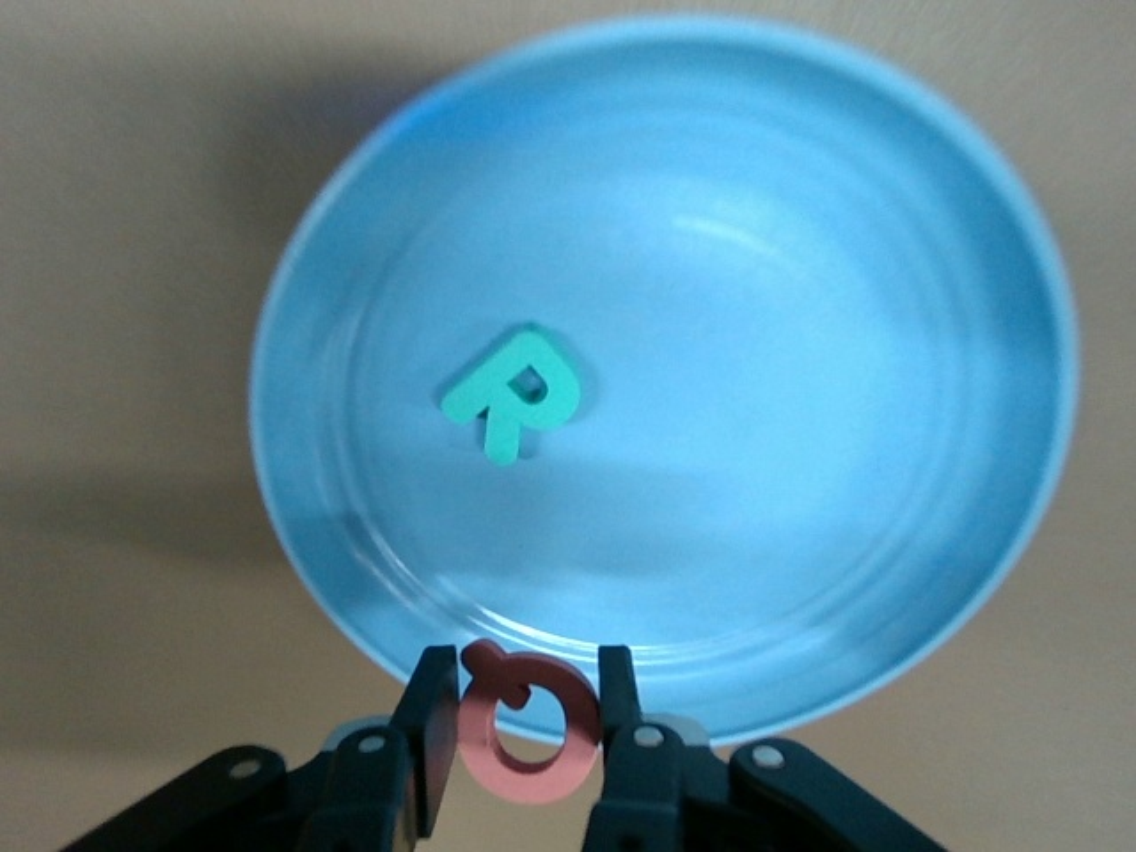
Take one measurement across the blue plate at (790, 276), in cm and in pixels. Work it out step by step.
Physical size ≈ 18.4 cm
Edges: (272, 287), (1066, 449)
Size in the image = √((1066 - 272)² + (449 - 287)²) = 810 px
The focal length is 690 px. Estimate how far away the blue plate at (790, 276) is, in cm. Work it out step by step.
Distance from the camera = focal length × physical size / size in the image = 690 × 18.4 / 810 = 15.7 cm
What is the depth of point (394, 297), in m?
0.17
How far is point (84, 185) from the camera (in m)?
0.16
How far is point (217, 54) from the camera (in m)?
0.15
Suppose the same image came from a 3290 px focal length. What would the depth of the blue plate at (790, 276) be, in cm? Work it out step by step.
Distance from the camera = focal length × physical size / size in the image = 3290 × 18.4 / 810 = 74.7 cm
